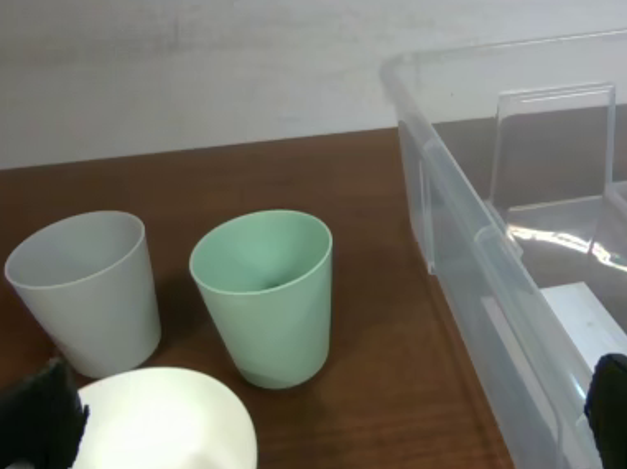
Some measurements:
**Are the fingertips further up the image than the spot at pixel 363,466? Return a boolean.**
True.

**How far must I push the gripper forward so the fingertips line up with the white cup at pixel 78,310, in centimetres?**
16.2 cm.

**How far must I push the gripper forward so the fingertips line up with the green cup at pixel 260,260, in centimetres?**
21.3 cm.

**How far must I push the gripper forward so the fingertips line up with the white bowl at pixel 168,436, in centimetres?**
11.8 cm.

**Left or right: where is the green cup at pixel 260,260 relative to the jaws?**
Left.

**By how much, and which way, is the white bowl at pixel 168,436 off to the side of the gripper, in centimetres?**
8.7 cm to the left.

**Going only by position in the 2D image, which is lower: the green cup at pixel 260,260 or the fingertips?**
The fingertips.

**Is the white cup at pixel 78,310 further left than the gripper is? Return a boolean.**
True

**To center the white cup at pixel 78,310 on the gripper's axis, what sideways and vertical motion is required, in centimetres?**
14.2 cm to the left, 11.1 cm down.

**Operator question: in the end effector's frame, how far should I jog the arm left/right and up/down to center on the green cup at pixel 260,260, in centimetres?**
5.0 cm to the left, 11.1 cm down.

